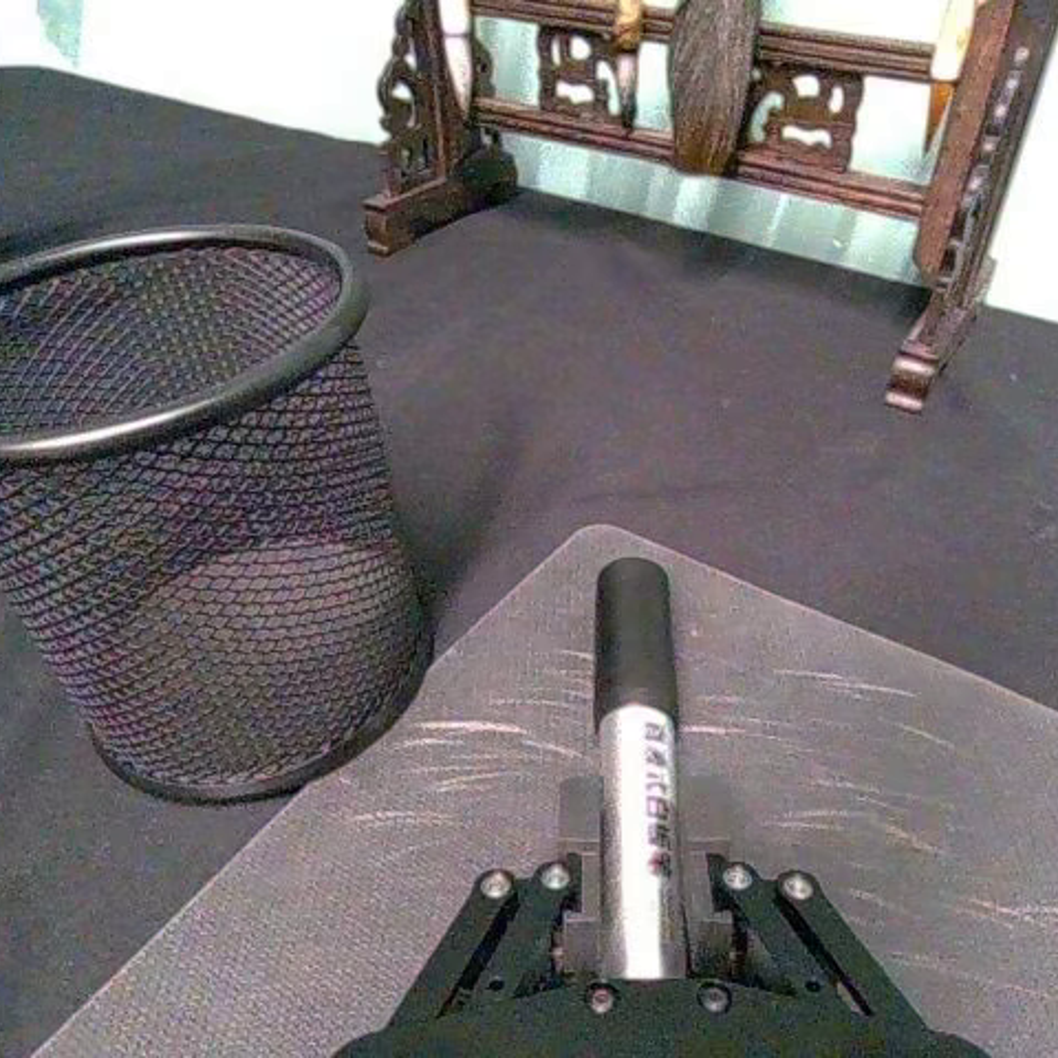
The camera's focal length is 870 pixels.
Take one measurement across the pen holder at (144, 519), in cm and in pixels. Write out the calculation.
Physical size ~ 12.4 cm
Edges: (107, 236), (209, 800)
Size in pixels = sqrt((209 - 107)**2 + (800 - 236)**2) = 573 px
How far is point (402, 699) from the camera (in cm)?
20.5
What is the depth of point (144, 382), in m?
0.20
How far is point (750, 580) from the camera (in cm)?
24.1
